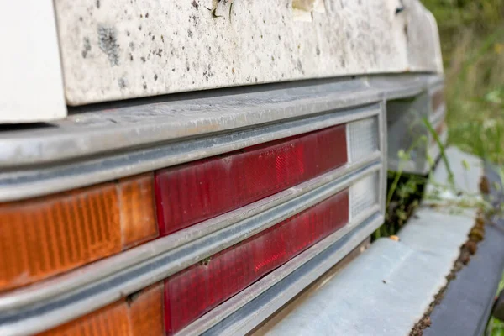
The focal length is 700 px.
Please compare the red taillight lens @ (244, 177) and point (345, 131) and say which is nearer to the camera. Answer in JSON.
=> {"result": "red taillight lens @ (244, 177)"}
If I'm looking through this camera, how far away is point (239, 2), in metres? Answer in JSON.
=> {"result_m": 0.806}
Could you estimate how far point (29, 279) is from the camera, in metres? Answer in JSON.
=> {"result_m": 0.639}
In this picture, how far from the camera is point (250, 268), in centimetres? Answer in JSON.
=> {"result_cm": 80.6}
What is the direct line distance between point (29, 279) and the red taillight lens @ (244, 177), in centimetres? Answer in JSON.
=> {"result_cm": 25.7}
